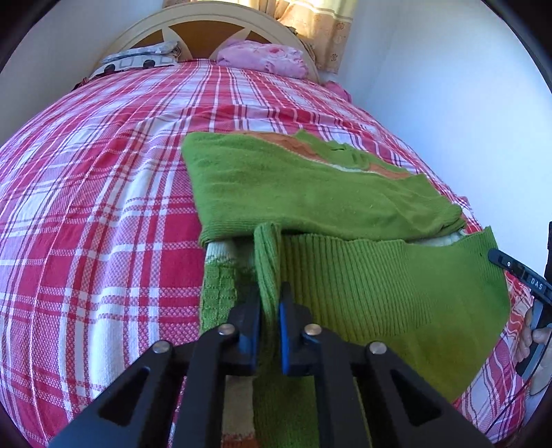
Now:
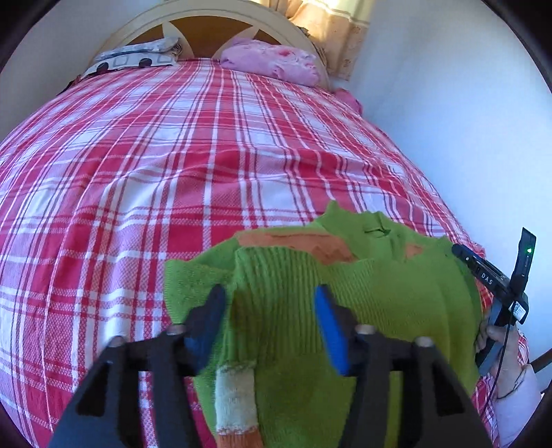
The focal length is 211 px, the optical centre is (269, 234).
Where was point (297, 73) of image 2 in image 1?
[286, 67]
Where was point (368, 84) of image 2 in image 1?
[356, 76]
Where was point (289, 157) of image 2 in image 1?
[271, 109]
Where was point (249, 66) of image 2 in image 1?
[243, 63]
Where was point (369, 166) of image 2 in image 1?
[340, 121]
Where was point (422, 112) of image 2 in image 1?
[409, 98]
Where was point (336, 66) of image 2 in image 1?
[324, 60]
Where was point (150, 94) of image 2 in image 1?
[161, 83]
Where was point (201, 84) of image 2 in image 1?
[202, 76]
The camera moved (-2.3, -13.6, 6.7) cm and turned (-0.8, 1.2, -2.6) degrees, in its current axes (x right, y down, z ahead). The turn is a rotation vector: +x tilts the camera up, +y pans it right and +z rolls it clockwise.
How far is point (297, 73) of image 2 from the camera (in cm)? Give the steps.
Match in image 1: (286, 67)
Lens distortion: too large to triangulate
Depth ≈ 87.0 cm
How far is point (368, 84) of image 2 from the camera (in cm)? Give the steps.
Match in image 1: (356, 76)
Lens distortion: too large to triangulate
Depth ≈ 140.4 cm
